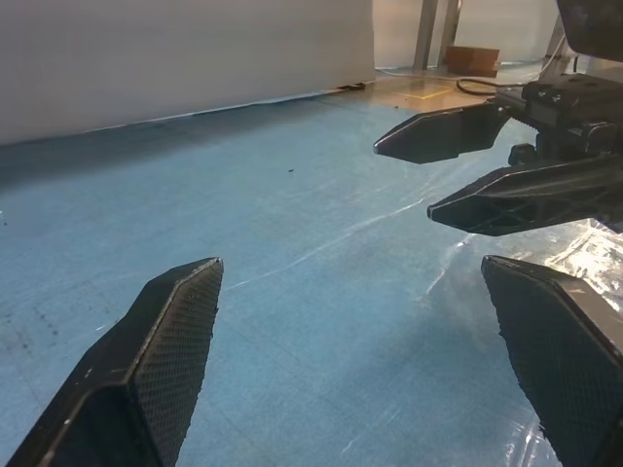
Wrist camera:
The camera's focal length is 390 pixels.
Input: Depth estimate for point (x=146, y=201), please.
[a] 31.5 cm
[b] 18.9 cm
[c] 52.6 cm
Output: [a] 31.5 cm
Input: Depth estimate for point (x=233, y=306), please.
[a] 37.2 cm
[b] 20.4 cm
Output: [b] 20.4 cm
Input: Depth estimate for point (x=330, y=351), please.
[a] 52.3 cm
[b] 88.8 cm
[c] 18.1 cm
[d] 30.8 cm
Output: [c] 18.1 cm
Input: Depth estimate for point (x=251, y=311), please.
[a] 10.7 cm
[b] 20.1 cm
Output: [b] 20.1 cm
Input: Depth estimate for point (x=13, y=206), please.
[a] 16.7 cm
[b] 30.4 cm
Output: [b] 30.4 cm
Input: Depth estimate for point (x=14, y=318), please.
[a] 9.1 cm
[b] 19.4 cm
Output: [b] 19.4 cm
